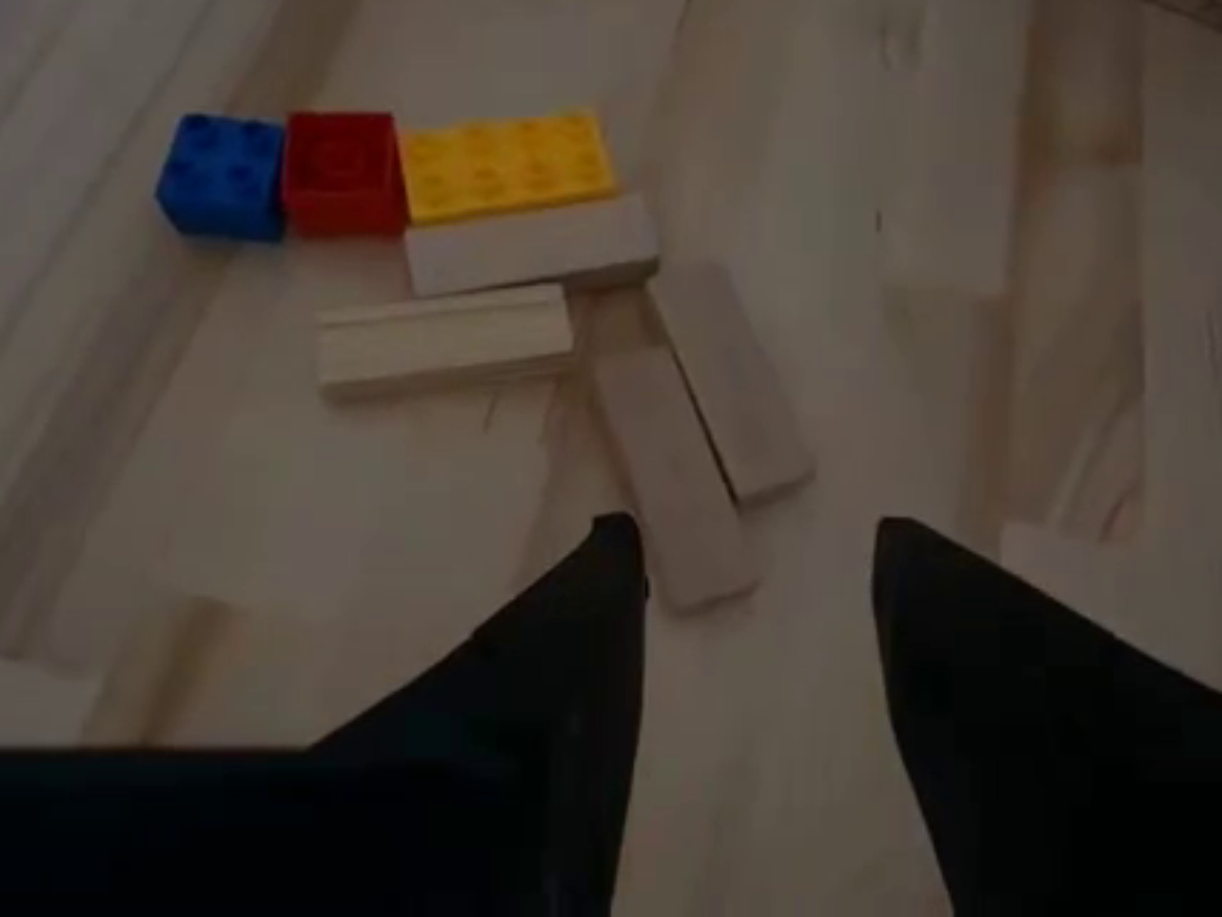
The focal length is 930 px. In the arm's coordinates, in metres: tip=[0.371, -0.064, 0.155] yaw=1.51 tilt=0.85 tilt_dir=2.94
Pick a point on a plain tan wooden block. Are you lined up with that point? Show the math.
Plain tan wooden block: pixel (689, 527)
Spot straight below the gripper: (637, 753)
Gap right in the image ≈ 0.011 m
Gap up in the image ≈ 0.058 m
Image right, in the arm's axes = (cos(yaw), sin(yaw)) = (cos(1.51), sin(1.51)) = (0.061, 0.998)
Image up, in the arm's axes = (-sin(yaw), cos(yaw)) = (-0.998, 0.061)
Move = gap right * image right + gap up * image up = 0.011 * (0.061, 0.998) + 0.058 * (-0.998, 0.061) = (-0.057, 0.015) m
Goal = tip + move = (0.371, -0.064) + (-0.057, 0.015) = (0.314, -0.049) m
Distance to move = sqrt((-0.057)^2 + 0.015^2) = 0.059 m
Lined up (within 0.02 m)? 0.059 >= 0.02, so no
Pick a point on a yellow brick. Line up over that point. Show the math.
Yellow brick: pixel (492, 164)
Spot straight below the gripper: (637, 753)
Gap right in the image ≈ -0.053 m
Gap up in the image ≈ 0.169 m
Image right, in the arm's axes = (cos(yaw), sin(yaw)) = (cos(1.51), sin(1.51)) = (0.061, 0.998)
Image up, in the arm's axes = (-sin(yaw), cos(yaw)) = (-0.998, 0.061)
Move = gap right * image right + gap up * image up = -0.053 * (0.061, 0.998) + 0.169 * (-0.998, 0.061) = (-0.172, -0.043) m
Goal = tip + move = (0.371, -0.064) + (-0.172, -0.043) = (0.199, -0.107) m
Distance to move = sqrt((-0.172)^2 + (-0.043)^2) = 0.177 m
Lined up before moving (within 0.02 m)? 0.177 >= 0.02, so no
